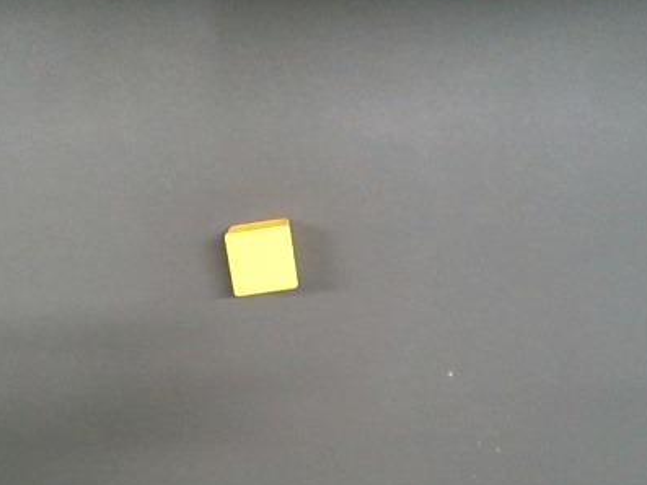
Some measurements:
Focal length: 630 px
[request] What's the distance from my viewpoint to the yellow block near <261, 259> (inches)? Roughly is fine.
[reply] 19 in
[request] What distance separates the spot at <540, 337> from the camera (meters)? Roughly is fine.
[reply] 0.56 m
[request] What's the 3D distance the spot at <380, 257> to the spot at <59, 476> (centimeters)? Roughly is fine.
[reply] 36 cm
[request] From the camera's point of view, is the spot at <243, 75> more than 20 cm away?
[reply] Yes
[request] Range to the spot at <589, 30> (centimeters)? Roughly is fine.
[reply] 53 cm
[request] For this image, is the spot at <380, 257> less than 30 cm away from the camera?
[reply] No
